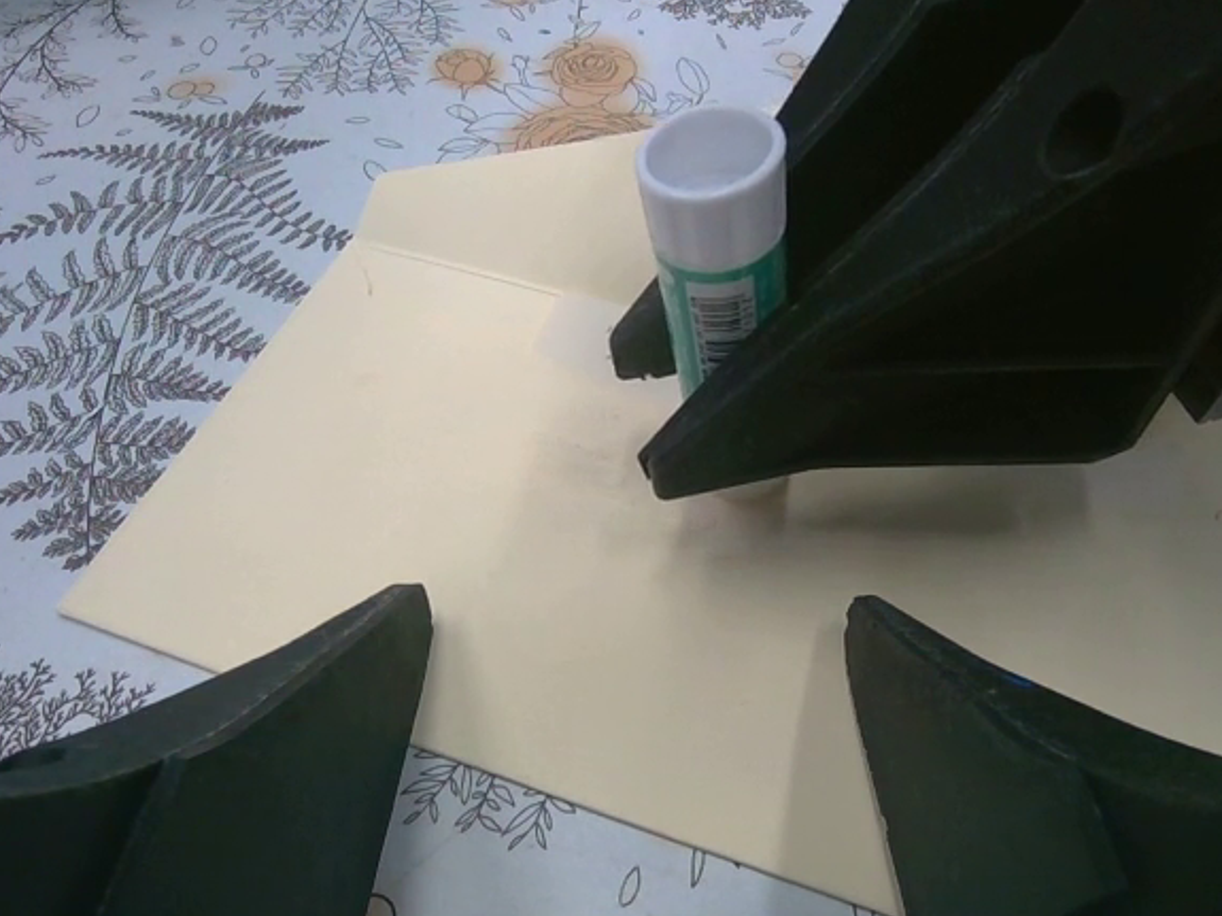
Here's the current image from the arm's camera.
Of the envelope at column 436, row 432 and the glue stick at column 710, row 166, which has the smaller depth? the glue stick
How long is the glue stick at column 710, row 166, measured along its longest visible side? A rough figure will do. 4cm
